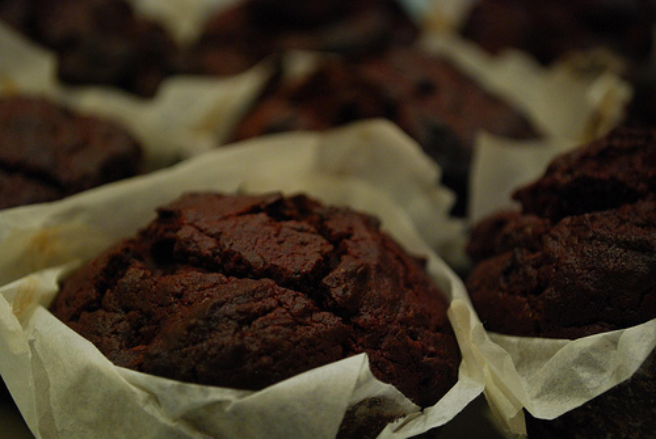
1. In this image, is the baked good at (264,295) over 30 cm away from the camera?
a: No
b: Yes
a
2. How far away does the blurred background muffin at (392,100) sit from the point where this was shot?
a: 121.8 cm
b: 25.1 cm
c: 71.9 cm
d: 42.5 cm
b
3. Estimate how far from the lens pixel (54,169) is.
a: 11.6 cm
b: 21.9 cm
b
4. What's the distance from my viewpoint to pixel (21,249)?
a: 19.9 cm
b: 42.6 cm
a
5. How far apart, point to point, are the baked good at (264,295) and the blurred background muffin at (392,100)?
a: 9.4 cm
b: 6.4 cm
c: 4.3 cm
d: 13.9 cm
a
